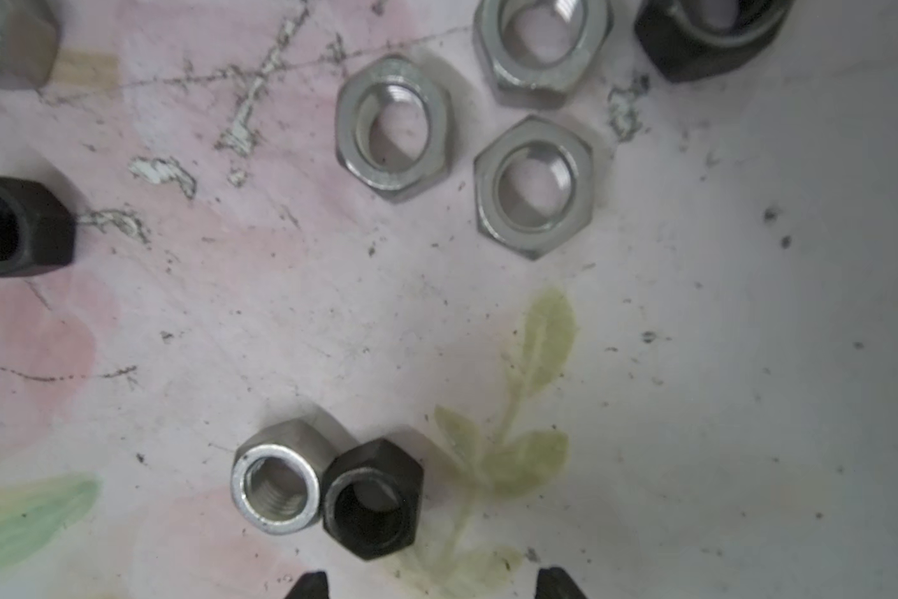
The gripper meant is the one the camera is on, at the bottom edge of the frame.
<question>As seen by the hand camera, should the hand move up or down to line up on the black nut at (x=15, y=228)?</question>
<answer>Up</answer>
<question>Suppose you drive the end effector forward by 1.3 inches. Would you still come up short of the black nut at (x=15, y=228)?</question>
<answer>Yes</answer>
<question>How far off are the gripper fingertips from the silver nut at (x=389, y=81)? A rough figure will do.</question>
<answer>Approx. 4 inches</answer>
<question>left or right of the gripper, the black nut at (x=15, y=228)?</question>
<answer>Left</answer>
